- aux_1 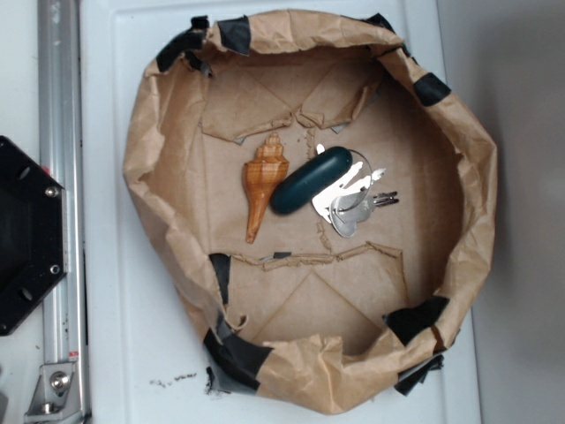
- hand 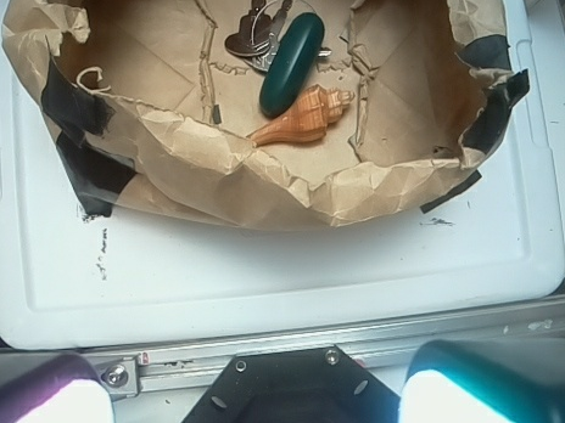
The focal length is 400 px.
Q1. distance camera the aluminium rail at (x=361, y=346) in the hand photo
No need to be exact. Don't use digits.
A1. Twenty-eight centimetres

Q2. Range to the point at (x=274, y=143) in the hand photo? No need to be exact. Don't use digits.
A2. Twenty-nine centimetres

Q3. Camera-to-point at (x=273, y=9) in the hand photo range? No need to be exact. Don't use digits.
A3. Thirty centimetres

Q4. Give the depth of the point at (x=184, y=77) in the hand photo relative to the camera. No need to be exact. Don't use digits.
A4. Twenty-nine centimetres

